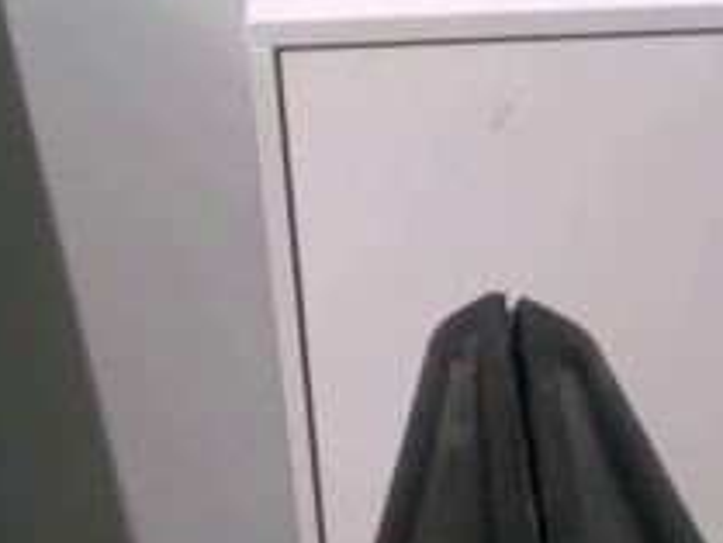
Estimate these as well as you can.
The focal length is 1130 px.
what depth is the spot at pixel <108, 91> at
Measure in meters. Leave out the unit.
0.723
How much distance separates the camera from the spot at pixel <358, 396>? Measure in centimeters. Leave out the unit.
51.0
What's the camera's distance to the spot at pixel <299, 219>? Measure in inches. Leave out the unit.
17.9
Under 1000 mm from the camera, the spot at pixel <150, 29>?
Yes.
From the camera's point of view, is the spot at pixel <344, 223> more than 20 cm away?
Yes.
